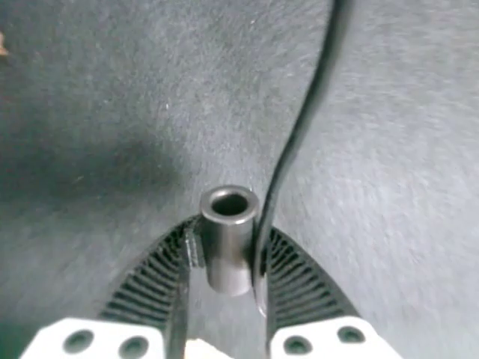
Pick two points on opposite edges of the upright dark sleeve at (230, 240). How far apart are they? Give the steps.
Real size ≈ 1.7 cm
Opposite edges: (201, 240), (251, 240)
Size in pixels = 251 - 201 = 50 px
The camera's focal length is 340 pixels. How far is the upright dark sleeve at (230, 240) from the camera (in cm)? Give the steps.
Distance from the camera = focal length * real size / size in pixels = 340 * 1.7 / 50 = 11.6 cm
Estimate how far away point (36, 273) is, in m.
0.177
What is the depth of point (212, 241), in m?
0.112
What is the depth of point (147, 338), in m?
0.072
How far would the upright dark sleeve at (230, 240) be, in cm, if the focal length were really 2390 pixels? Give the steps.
Distance from the camera = focal length * real size / size in pixels = 2390 * 1.7 / 50 = 81.3 cm
